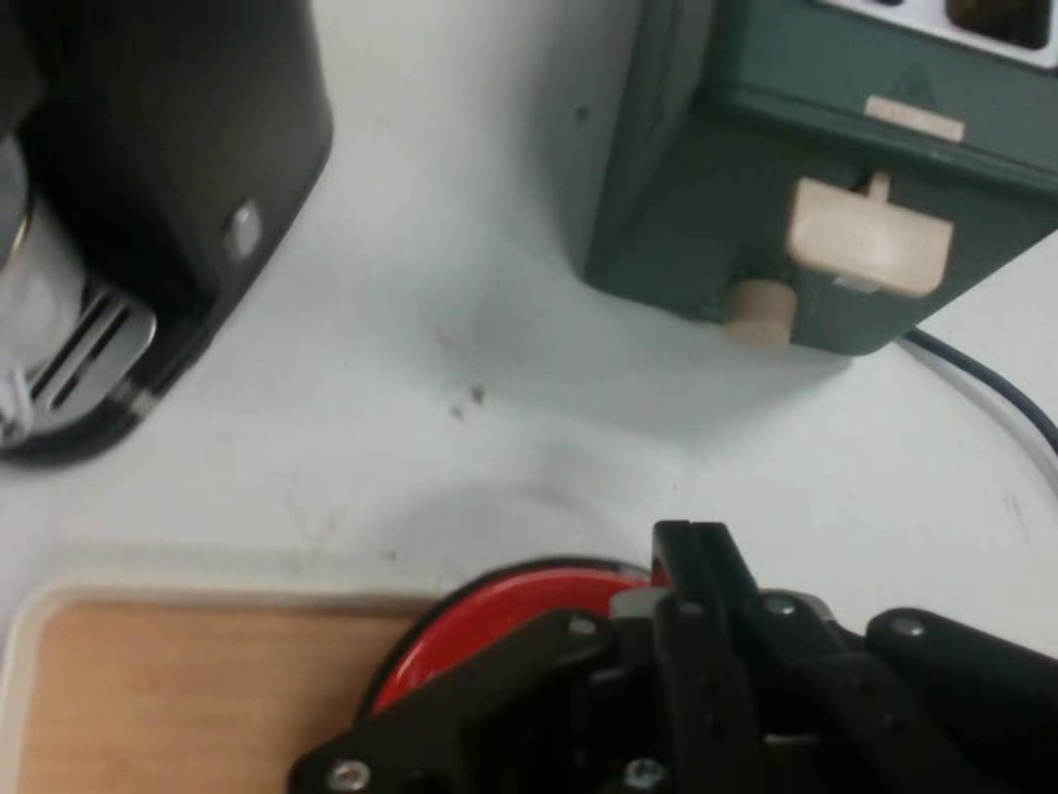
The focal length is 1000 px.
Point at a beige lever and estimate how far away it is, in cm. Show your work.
Pixel: (862, 239)
Edges: (792, 208), (949, 248)
Size in the image = √((949 − 792)² + (248 − 208)²) = 162 px
Physical size ≈ 5.0 cm
Distance = focal length × physical size ÷ size in the image = 1000 × 5.0 ÷ 162 = 30.9 cm
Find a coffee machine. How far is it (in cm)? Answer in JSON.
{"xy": [167, 123], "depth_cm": 29.9}
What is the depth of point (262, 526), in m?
0.402
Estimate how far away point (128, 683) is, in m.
0.377
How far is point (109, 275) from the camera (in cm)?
39.1
